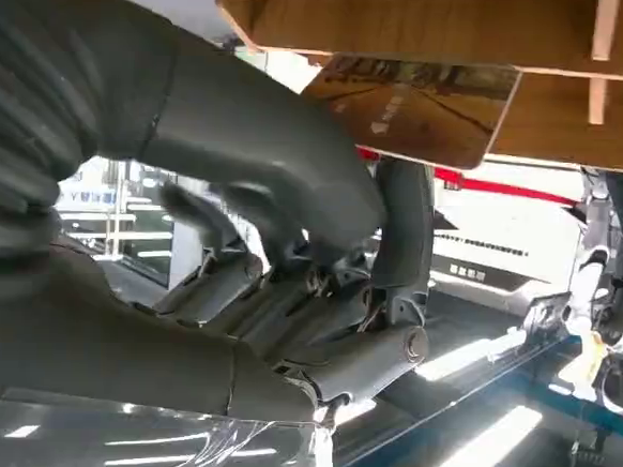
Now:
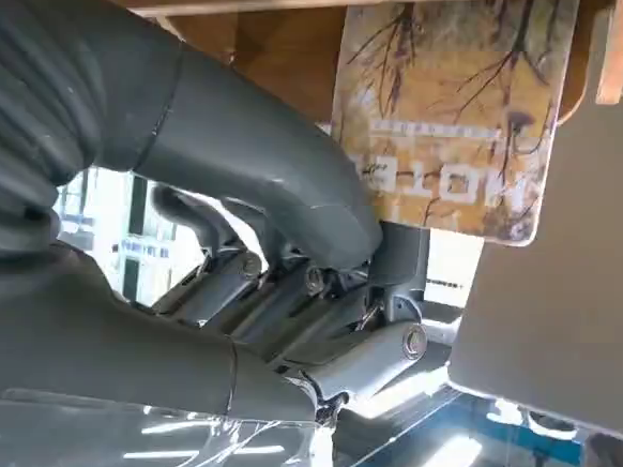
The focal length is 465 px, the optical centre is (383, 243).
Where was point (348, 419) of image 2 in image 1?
[409, 379]
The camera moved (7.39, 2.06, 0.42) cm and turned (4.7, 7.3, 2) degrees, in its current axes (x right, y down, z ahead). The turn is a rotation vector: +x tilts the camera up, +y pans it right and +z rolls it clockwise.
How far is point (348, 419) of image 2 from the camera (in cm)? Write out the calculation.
Match in image 1: (409, 379)
Lens distortion: small
Corrected for the turn = (409, 379) rotated by (-4.7, -7.3, -2) degrees = (355, 422)
Parallax in x = 355 - 348 = 7 px, too small to triangulate
Estimated depth ≈ 457.7 cm
